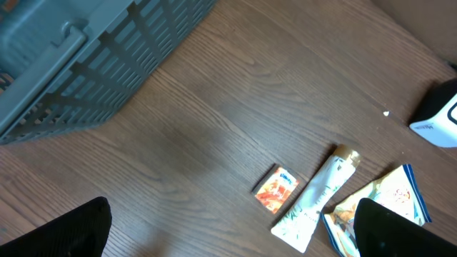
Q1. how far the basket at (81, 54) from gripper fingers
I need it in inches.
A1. About 7.3 inches straight-line.

